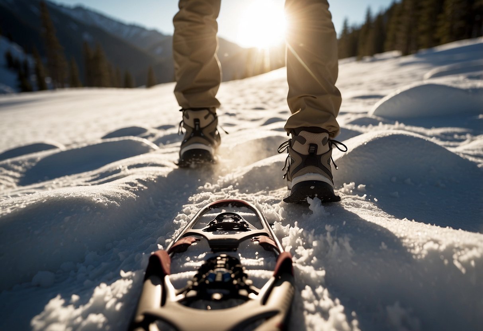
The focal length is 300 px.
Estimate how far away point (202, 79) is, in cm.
88.4
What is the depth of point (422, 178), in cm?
69.9
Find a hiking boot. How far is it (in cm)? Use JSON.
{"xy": [310, 165], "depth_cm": 62.6}
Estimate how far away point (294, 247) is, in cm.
51.5
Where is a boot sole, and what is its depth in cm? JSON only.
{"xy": [311, 192], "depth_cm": 59.9}
